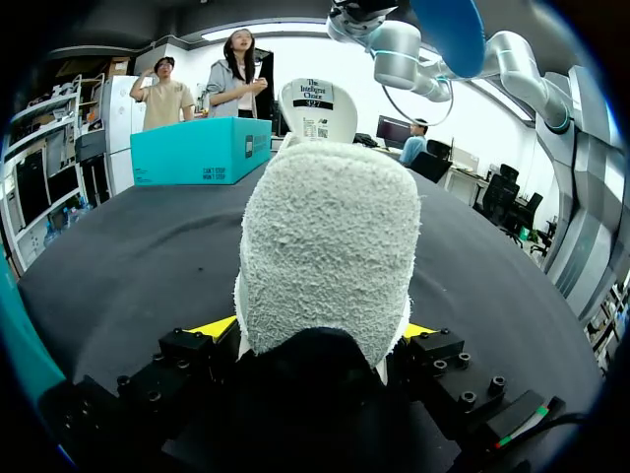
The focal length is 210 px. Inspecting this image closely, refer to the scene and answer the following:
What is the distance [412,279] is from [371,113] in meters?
3.171

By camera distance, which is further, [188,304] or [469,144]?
[469,144]

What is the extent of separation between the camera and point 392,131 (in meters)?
2.584

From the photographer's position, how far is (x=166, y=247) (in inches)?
7.45

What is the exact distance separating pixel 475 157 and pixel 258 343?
4.366 m

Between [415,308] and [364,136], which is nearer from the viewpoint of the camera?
[415,308]

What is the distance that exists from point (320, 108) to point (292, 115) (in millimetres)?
23

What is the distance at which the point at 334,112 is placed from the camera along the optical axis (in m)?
0.147

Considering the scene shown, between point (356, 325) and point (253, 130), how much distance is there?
519mm

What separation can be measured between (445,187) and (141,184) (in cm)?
317.5

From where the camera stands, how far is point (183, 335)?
0.063 m

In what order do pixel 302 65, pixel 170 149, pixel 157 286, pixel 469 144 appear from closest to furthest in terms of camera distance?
1. pixel 157 286
2. pixel 170 149
3. pixel 302 65
4. pixel 469 144

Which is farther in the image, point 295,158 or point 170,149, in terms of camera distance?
point 170,149

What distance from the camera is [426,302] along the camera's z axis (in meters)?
0.164

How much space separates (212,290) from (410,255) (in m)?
0.150

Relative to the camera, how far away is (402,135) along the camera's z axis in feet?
8.498

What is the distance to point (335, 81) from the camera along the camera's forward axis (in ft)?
7.693

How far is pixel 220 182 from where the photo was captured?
38.0 centimetres

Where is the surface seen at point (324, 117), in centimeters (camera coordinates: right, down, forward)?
(0.9, -10.1, 14.9)

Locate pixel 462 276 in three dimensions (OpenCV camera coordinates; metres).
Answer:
(0.180, 0.042, 0.202)

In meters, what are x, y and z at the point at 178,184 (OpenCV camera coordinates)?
(-0.295, -0.124, 0.375)

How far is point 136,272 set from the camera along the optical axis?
14.8cm

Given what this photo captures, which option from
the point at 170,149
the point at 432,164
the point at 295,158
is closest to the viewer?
the point at 295,158
